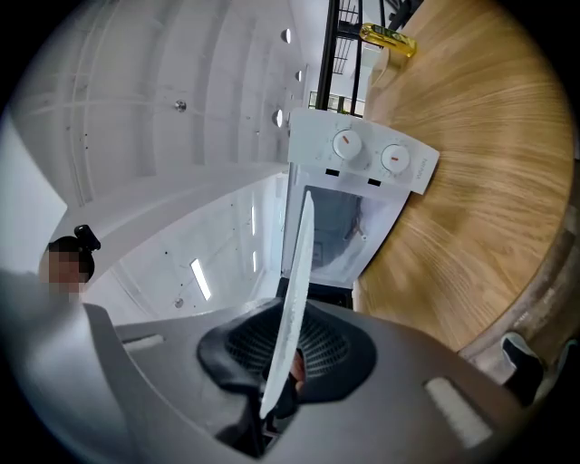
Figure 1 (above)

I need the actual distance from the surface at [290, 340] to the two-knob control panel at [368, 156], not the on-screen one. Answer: 23.0 centimeters
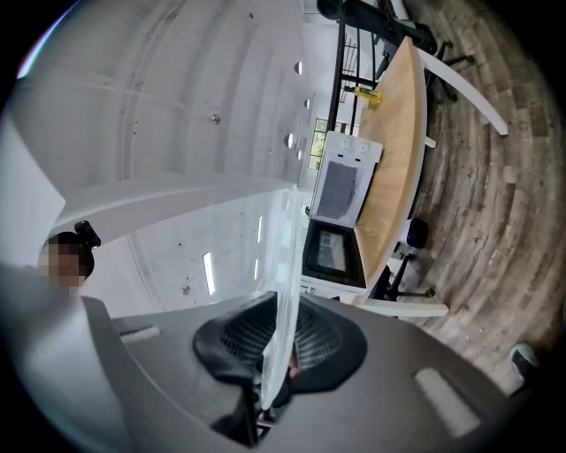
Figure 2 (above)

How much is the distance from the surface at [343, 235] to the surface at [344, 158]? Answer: 34.9 centimeters
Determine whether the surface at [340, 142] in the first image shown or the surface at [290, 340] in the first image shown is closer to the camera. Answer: the surface at [290, 340] in the first image shown
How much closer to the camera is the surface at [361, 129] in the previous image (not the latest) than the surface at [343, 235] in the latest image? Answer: 45.0 centimeters
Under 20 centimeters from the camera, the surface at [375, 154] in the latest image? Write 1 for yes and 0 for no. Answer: 0
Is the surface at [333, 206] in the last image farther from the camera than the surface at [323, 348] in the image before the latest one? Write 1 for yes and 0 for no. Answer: 1
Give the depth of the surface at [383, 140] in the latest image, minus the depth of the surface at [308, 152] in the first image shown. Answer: 26.1 centimeters
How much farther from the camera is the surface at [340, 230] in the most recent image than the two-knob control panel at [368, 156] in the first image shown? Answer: 45.8 centimeters
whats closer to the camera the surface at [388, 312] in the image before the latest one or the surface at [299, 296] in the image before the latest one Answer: the surface at [299, 296] in the image before the latest one
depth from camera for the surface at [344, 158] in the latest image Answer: 51.6 centimeters
